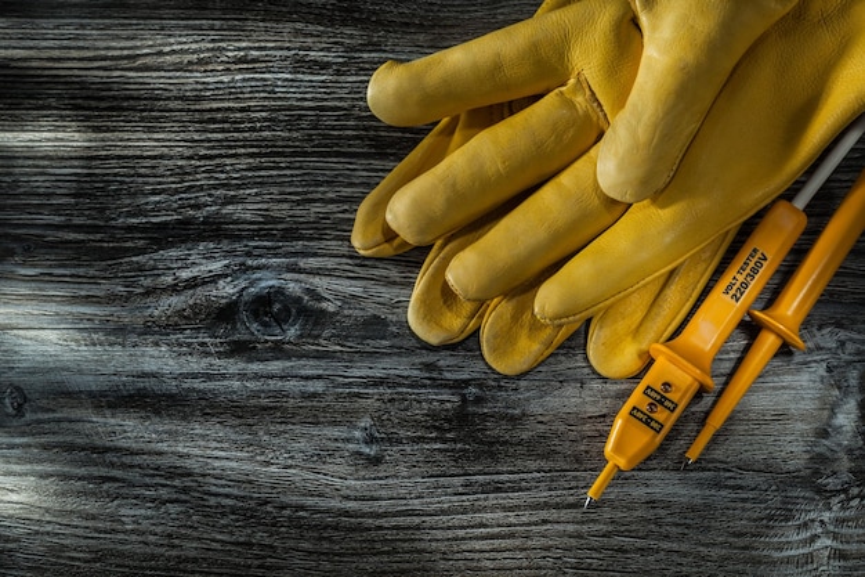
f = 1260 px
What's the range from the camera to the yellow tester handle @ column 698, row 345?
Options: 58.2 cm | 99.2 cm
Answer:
58.2 cm
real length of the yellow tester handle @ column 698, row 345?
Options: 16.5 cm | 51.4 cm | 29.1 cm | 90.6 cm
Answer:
16.5 cm
